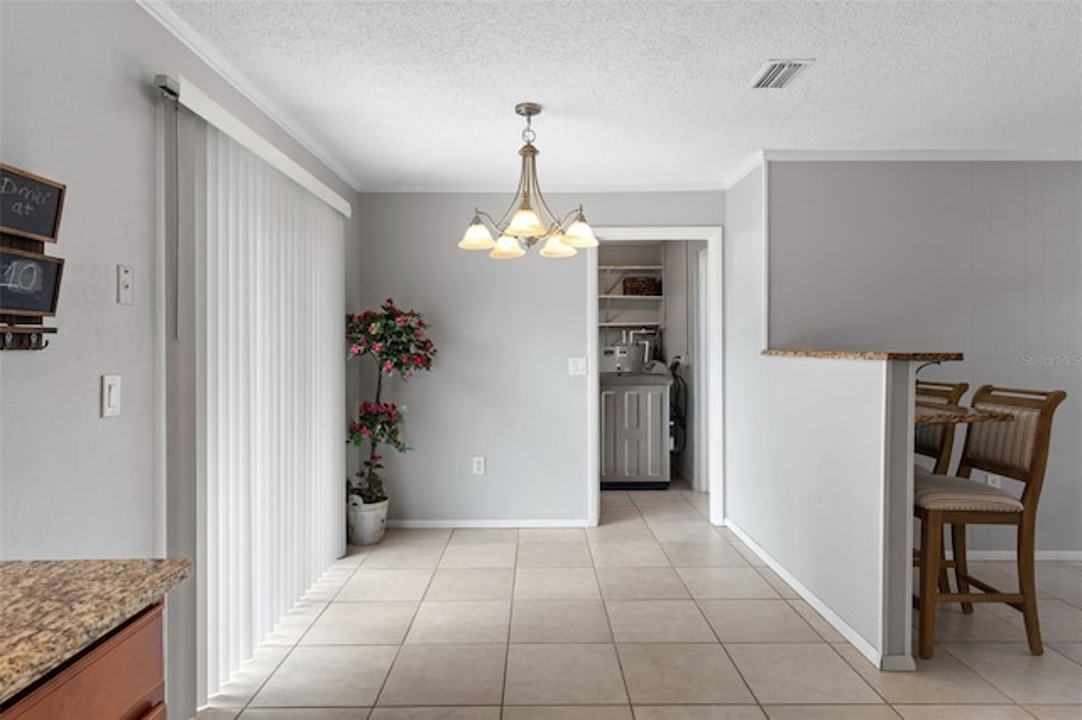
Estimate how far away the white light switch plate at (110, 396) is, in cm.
175.8
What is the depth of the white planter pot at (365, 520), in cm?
398.8
